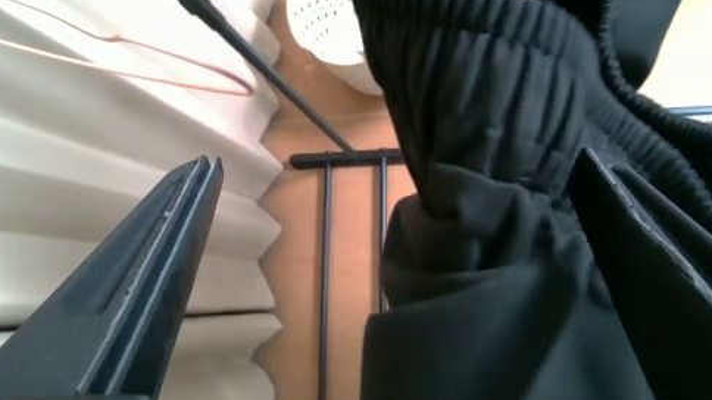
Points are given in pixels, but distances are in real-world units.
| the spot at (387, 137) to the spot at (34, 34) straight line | 0.88 m |
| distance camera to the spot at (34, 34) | 0.68 m |
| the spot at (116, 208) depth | 0.83 m |
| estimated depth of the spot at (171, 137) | 0.97 m |
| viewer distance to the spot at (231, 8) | 1.24 m |
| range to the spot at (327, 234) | 1.36 m |
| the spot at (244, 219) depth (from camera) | 1.22 m |
